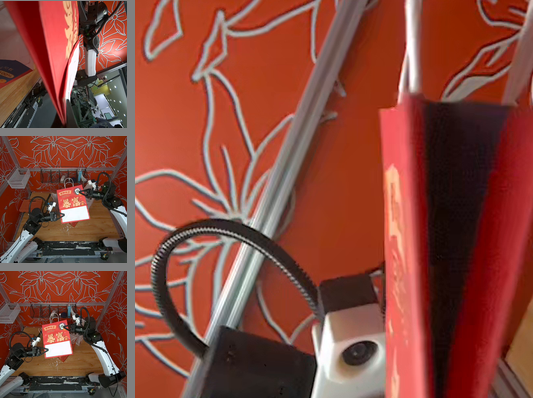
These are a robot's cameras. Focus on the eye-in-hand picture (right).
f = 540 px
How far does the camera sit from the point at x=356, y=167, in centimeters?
79.7 cm
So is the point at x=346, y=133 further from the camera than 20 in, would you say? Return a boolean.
True
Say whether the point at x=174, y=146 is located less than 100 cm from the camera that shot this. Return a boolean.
True
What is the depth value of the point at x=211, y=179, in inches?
30.5 in
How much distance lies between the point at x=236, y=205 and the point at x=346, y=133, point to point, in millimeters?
175 mm
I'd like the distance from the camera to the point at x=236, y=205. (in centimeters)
78.9 cm
